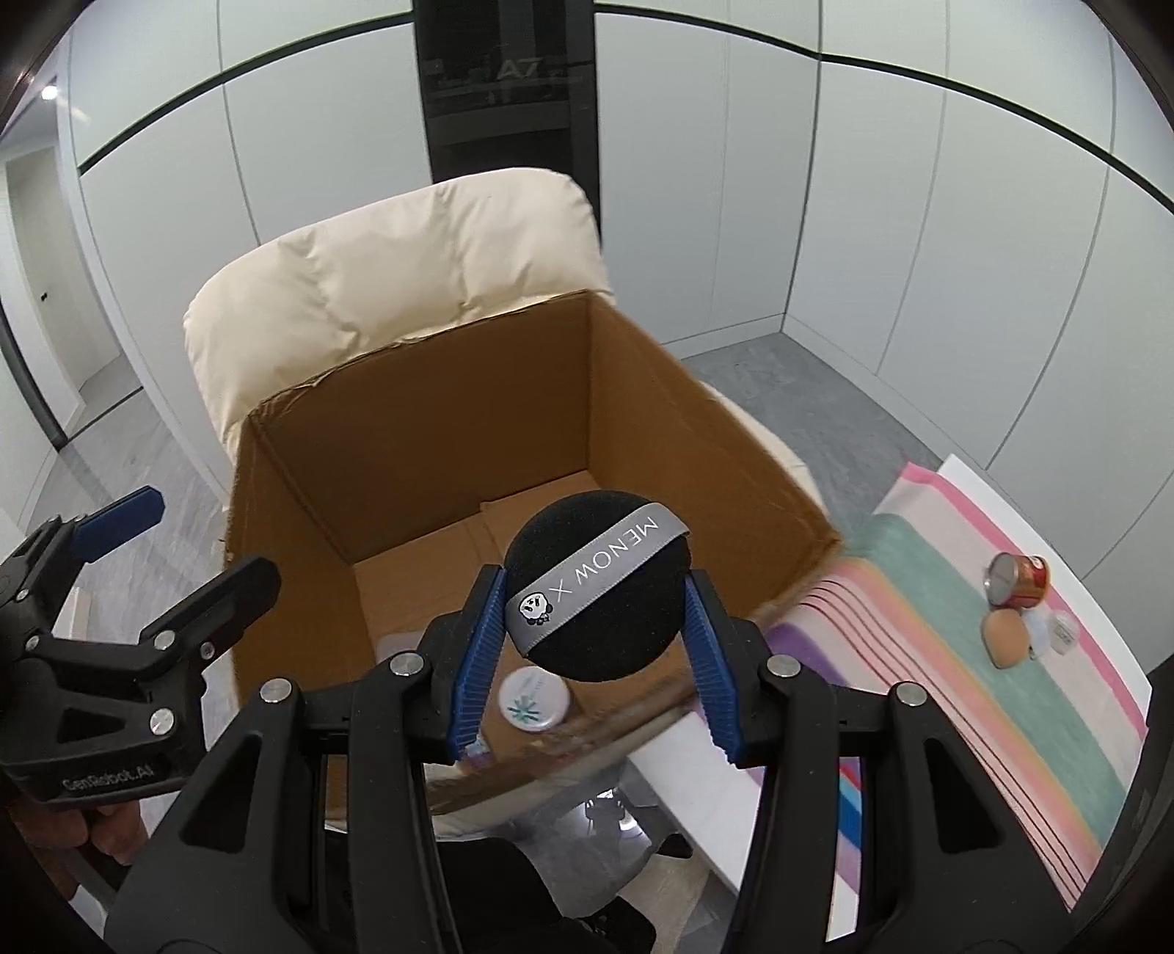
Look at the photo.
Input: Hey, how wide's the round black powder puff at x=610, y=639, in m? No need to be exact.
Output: 0.05 metres.
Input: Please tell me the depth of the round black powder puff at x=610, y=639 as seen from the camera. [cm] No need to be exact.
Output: 10 centimetres.
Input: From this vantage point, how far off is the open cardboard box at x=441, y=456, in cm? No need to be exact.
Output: 38 centimetres.
